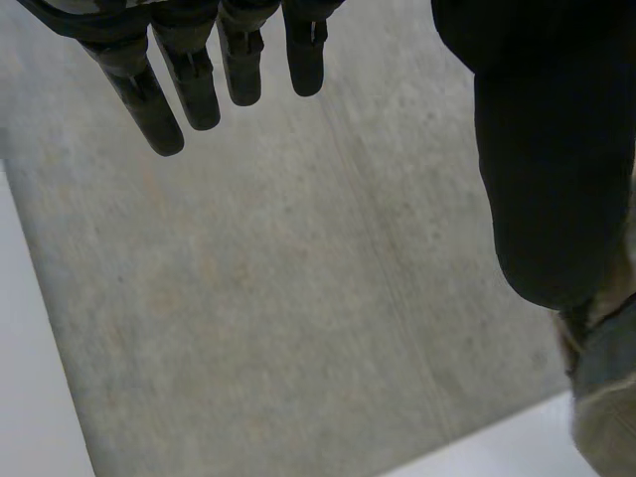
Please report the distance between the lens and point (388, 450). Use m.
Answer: 0.677 m
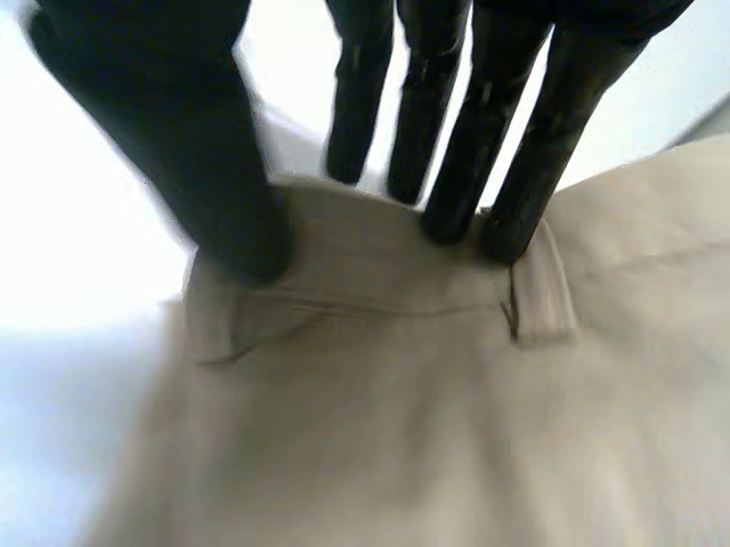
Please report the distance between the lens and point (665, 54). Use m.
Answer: 0.651 m
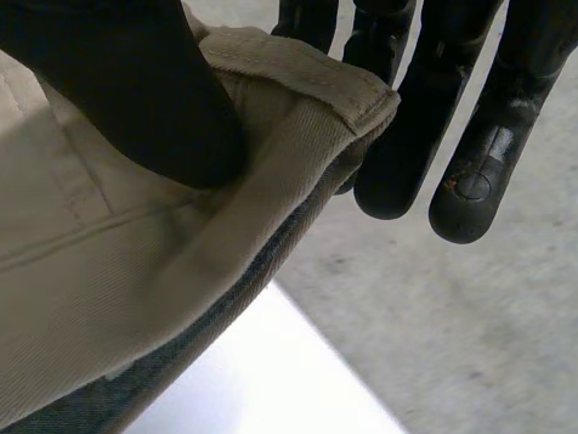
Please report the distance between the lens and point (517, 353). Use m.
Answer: 0.515 m
